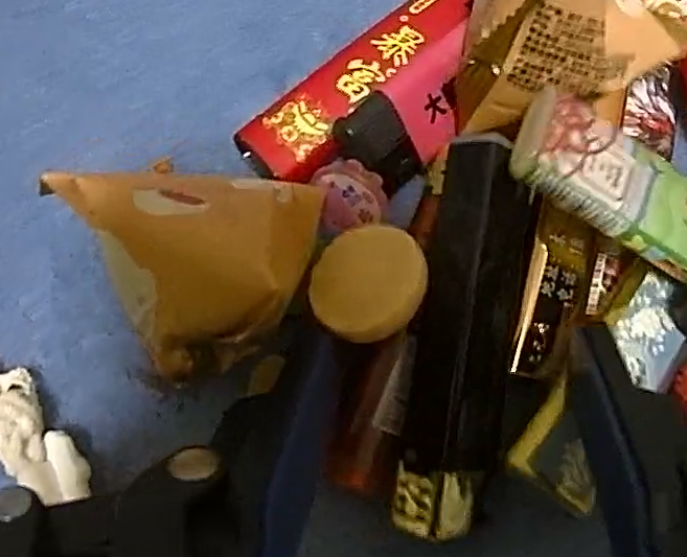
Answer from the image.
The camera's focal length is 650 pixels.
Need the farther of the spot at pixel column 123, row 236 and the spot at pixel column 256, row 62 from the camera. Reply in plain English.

When the spot at pixel column 123, row 236 and the spot at pixel column 256, row 62 are compared by camera distance, the farther is the spot at pixel column 256, row 62.

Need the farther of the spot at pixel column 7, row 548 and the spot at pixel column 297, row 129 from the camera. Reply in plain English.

When the spot at pixel column 7, row 548 and the spot at pixel column 297, row 129 are compared by camera distance, the farther is the spot at pixel column 297, row 129.

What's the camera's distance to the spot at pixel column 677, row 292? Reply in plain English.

The z-distance from the camera to the spot at pixel column 677, row 292 is 12.0 cm.

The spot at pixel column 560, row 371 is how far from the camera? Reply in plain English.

The camera is separated from the spot at pixel column 560, row 371 by 12.6 cm.

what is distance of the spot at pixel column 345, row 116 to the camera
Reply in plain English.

The picture puts the spot at pixel column 345, row 116 at a depth of 13.9 cm.

